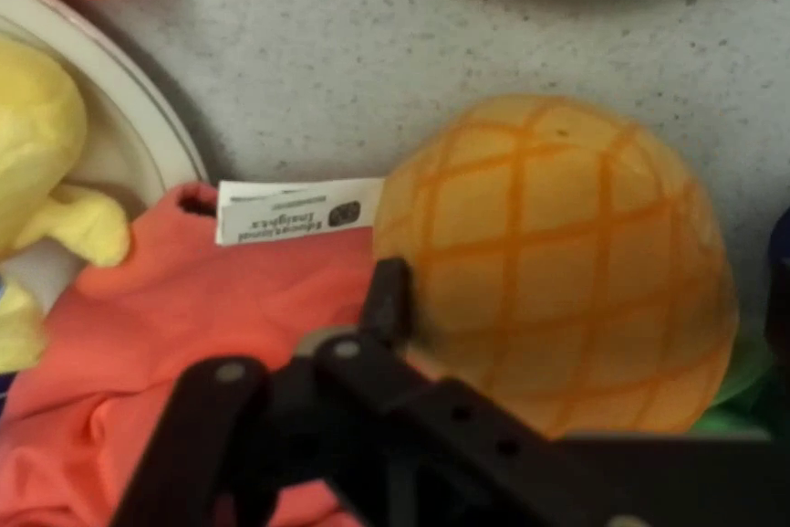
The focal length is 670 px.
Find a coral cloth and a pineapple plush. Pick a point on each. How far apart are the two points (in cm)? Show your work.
Coral cloth: pixel (167, 317), depth ≈ 21.8 cm
Pineapple plush: pixel (555, 235), depth ≈ 14.2 cm
Difference in the image plane ≈ 11.9 cm
Depth difference = 21.8 - 14.2 = 7.6 cm
Straight-line distance = √(difference in the image plane² + depth difference²) = √(11.9² + 7.6²) = 14.1 cm
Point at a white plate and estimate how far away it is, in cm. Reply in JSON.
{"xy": [135, 93], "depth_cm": 17.3}
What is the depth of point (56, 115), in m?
0.158
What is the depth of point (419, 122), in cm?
19.7
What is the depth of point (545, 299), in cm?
14.5
